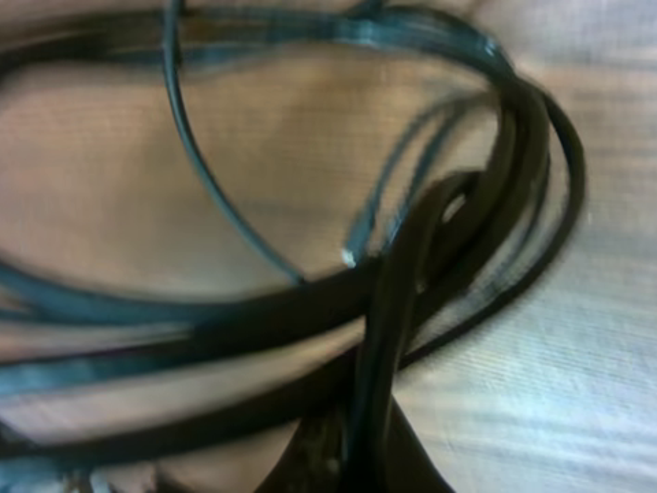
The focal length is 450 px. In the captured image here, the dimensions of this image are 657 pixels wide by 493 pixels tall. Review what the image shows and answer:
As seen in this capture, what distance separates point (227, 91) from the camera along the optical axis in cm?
27.1

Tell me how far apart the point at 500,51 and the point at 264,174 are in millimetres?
149

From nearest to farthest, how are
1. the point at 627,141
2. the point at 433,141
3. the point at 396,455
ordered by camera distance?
the point at 396,455 → the point at 627,141 → the point at 433,141

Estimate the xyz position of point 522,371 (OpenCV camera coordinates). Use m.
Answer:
(0.099, 0.064, 0.219)

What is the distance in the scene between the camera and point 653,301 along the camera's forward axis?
177mm

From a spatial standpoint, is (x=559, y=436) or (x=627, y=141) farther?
(x=559, y=436)

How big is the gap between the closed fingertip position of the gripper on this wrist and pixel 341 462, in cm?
3.2

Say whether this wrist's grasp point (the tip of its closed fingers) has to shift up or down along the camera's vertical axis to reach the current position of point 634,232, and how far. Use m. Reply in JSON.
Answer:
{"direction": "up", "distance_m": 0.040}

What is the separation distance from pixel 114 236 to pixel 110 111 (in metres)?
0.10

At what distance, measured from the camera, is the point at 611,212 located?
0.18 metres

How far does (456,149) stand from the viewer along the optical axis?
0.20m

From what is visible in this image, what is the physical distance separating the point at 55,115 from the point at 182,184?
5.89 inches

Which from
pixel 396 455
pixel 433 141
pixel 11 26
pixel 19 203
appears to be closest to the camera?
pixel 396 455

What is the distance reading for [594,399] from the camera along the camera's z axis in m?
0.20

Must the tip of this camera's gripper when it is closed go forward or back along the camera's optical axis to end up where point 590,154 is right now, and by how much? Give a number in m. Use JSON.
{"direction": "forward", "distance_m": 0.080}

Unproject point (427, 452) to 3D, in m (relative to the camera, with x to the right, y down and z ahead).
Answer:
(0.061, 0.126, 0.267)

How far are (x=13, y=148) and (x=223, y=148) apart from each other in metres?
0.27

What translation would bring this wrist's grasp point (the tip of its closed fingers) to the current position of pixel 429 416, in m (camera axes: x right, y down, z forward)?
(0.052, 0.066, 0.164)

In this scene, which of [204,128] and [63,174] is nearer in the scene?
[204,128]

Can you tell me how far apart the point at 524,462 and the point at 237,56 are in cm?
27.8

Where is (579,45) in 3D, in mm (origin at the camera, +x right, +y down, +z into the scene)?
(100, -80, 167)

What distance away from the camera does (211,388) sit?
37.0 cm

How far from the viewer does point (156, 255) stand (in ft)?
1.17

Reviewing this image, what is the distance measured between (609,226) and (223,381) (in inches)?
11.56

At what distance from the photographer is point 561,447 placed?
21.8 centimetres

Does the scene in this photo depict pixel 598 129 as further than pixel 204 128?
No

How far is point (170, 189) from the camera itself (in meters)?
0.33
